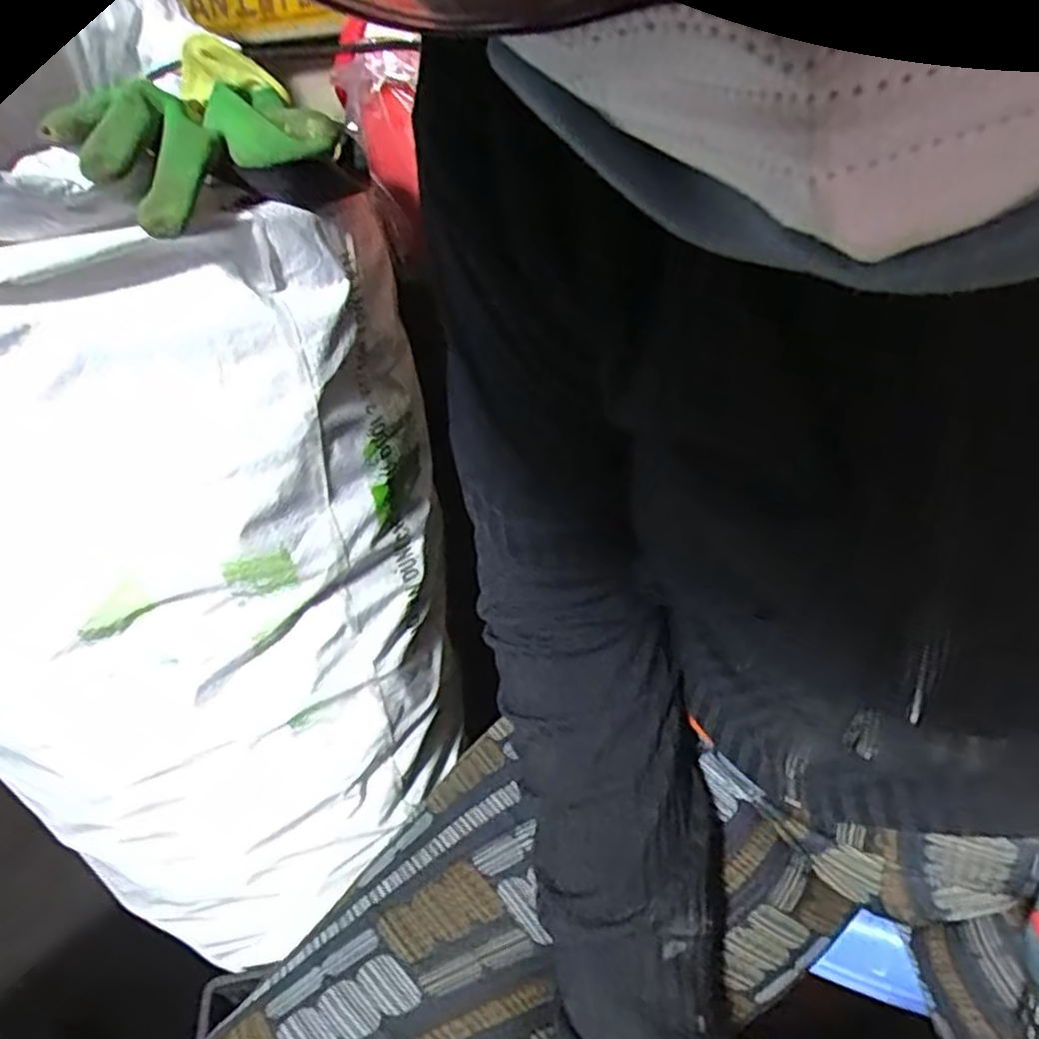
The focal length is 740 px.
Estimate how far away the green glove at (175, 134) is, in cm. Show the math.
Endpoints: (41, 123), (343, 138)
Real size ≈ 16.4 cm
Apparent size = √((343 - 41)² + (138 - 123)²) = 302 px
Depth = focal length · real size / apparent size = 740 · 16.4 / 302 = 40.2 cm
